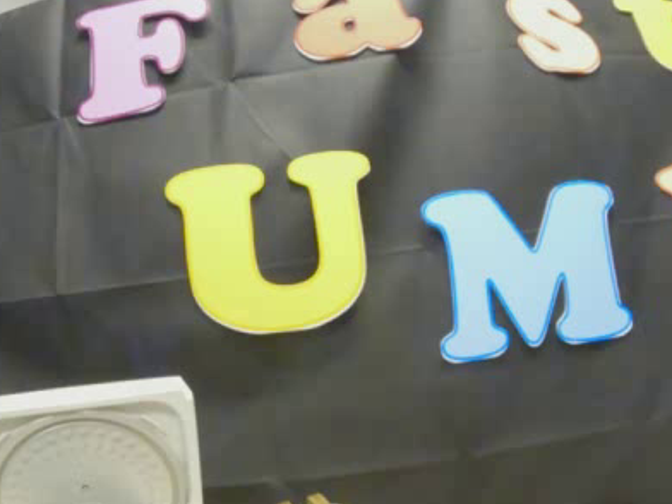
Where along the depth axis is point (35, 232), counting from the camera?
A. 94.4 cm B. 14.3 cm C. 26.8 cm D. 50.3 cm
A.
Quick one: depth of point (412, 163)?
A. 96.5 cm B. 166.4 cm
A.
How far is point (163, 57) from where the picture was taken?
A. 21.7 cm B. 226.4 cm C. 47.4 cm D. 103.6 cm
D.
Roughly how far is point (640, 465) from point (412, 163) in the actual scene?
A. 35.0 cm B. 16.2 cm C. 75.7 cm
C.
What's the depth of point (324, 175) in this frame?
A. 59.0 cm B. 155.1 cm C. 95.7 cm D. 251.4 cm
C.
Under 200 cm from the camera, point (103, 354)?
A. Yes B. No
A.
